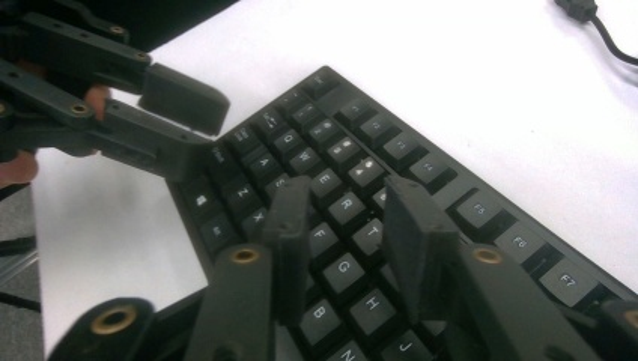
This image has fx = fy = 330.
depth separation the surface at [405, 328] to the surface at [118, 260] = 74 millimeters
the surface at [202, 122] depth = 175 millimeters
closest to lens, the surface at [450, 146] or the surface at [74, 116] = the surface at [74, 116]
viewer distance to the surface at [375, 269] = 135 millimeters
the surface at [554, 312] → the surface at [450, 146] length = 139 millimeters
